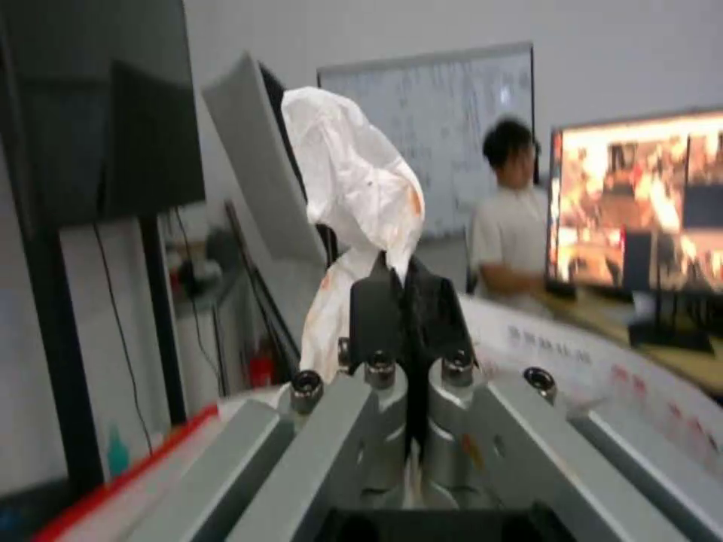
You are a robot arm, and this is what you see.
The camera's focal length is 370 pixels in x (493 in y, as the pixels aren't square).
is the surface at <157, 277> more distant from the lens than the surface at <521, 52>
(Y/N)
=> N
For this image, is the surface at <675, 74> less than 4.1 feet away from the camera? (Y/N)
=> N
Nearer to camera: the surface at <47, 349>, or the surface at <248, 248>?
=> the surface at <47, 349>
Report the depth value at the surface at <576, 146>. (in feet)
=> 3.6 feet
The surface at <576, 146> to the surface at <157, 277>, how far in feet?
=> 4.5 feet
